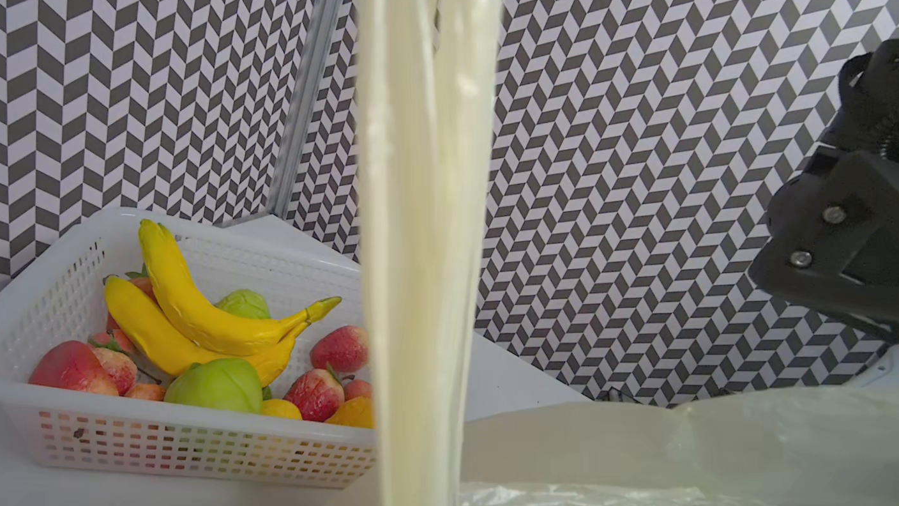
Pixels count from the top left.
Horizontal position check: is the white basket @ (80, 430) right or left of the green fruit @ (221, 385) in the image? left
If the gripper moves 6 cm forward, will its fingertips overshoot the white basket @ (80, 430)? nope
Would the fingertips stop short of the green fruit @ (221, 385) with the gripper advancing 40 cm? nope
